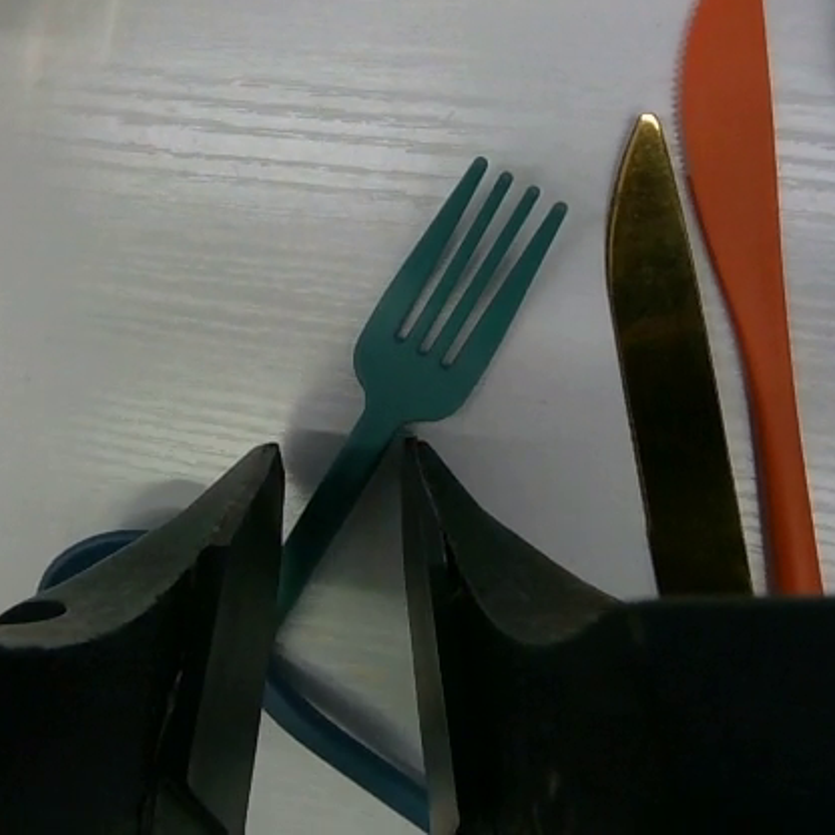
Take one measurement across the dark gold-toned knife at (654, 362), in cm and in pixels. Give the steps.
Actual size ≈ 1.5 cm
Endpoints: (620, 368), (709, 353)
Apparent size = sqrt((709 - 620)^2 + (368 - 353)^2) = 90 px
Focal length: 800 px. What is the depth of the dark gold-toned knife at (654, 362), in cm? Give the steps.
Depth = focal length * actual size / apparent size = 800 * 1.5 / 90 = 13.3 cm
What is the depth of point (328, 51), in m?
0.140
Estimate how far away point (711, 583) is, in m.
0.143
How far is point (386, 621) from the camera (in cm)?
15.9
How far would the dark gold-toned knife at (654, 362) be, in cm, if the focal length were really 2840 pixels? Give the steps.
Depth = focal length * actual size / apparent size = 2840 * 1.5 / 90 = 47.3 cm
